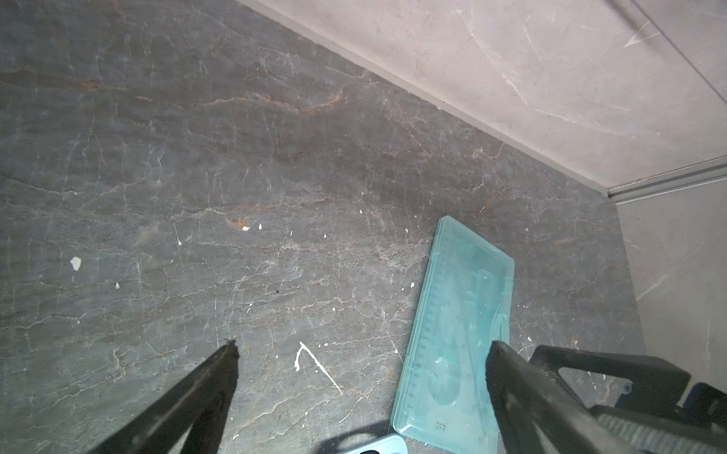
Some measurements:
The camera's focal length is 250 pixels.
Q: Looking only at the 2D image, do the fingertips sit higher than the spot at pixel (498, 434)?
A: yes
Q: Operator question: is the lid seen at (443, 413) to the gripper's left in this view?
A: no
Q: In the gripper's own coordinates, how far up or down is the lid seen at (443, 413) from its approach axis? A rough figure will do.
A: down by 25 centimeters
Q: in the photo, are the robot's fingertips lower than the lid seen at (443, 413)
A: no
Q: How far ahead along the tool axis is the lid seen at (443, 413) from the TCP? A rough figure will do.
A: 11 centimeters
